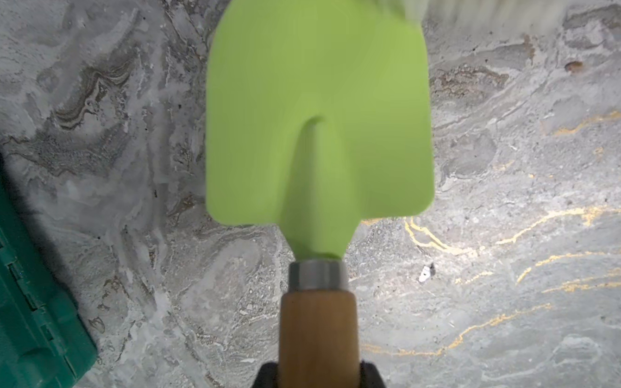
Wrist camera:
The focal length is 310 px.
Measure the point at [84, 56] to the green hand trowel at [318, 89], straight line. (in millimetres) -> 209 mm
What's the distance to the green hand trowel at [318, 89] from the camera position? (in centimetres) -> 10.3 cm
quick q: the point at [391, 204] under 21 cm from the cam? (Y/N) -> Y
